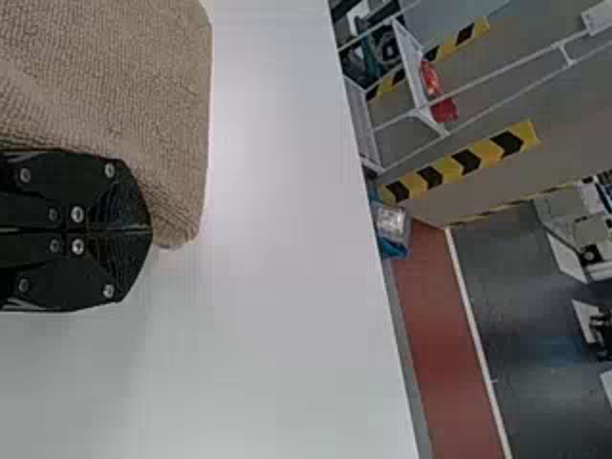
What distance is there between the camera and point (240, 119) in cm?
33.2

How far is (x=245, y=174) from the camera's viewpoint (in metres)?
0.31

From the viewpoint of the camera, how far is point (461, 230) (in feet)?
10.91

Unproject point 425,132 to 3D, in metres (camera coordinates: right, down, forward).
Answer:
(0.592, -0.482, 2.086)

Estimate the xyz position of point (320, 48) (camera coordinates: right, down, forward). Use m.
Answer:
(0.016, -0.208, 0.475)

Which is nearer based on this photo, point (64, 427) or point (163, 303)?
point (64, 427)

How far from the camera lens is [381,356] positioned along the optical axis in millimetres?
360

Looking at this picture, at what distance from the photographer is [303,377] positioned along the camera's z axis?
286mm

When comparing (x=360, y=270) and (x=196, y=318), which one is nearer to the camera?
(x=196, y=318)

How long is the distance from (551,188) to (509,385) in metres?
1.46

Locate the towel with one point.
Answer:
(96, 85)

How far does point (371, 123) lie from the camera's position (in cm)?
238.3

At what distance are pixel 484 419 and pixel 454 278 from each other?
2.916 feet

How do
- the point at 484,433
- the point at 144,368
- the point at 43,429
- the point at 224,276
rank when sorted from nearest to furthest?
the point at 43,429, the point at 144,368, the point at 224,276, the point at 484,433

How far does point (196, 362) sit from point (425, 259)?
255.8 cm

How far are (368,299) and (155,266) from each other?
0.20 m

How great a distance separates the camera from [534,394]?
3.26 metres

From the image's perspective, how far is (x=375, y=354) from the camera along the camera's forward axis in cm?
35.5
